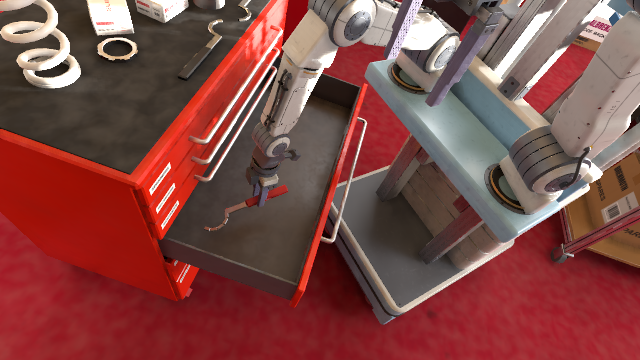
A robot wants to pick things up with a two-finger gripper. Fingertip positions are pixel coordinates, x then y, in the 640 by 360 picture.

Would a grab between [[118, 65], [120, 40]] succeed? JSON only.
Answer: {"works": true}

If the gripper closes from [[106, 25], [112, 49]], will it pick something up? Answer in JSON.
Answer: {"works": false, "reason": "blocked"}

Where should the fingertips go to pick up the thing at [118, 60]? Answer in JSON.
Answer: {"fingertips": [[94, 53], [140, 46]]}

